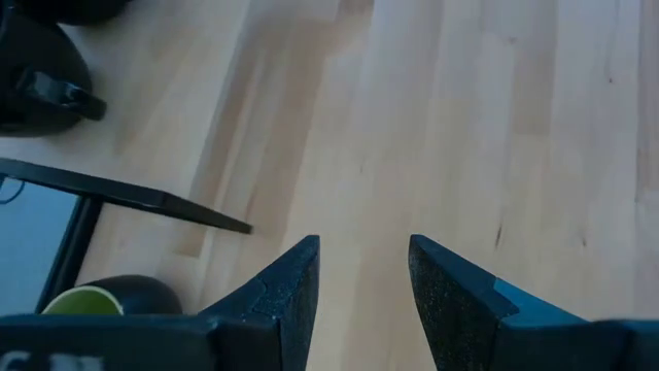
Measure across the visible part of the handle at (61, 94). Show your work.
True size: about 1.8 cm
Edge pixels: (57, 106), (66, 81)
Size in the image = sqrt((66 - 57)^2 + (106 - 81)^2) = 27 px
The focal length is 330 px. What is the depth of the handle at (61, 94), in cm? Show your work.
Depth = focal length * true size / size in the image = 330 * 1.8 / 27 = 22.0 cm
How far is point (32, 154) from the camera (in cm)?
27.8
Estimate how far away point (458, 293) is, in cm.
7.2
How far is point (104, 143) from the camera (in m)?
0.274
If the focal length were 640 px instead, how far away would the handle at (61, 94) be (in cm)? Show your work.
Depth = focal length * true size / size in the image = 640 * 1.8 / 27 = 42.7 cm
